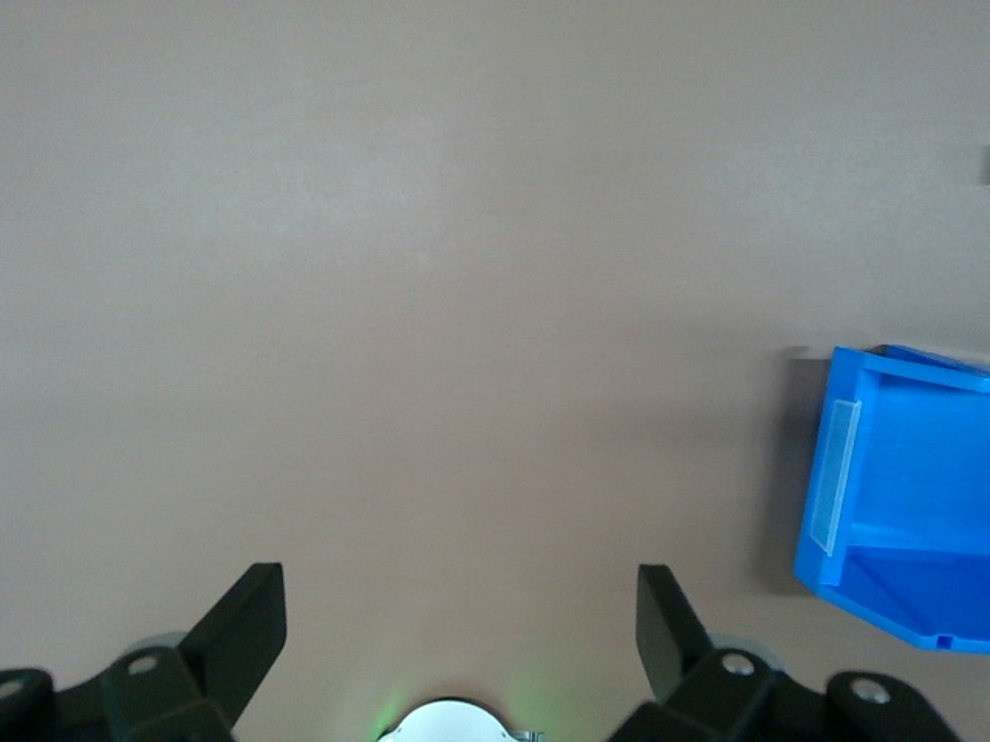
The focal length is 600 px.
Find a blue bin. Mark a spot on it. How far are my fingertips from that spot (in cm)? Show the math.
Where the fingertips would meet: at (461, 603), depth ≈ 16.4 cm
Blue bin: at (894, 532), depth ≈ 63.4 cm
Forward = object depth - fingertip depth = 63.4 - 16.4 = 47.0 cm
Right of the fingertips ≈ 43.4 cm
Down from the fingertips ≈ 10.4 cm
Straight-line distance = √(forward² + right² + down²) = √(47.0² + 43.4² + 10.4²) = 64.8 cm
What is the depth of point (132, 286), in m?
0.630
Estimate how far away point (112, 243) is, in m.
0.622
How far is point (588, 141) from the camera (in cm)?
57.6
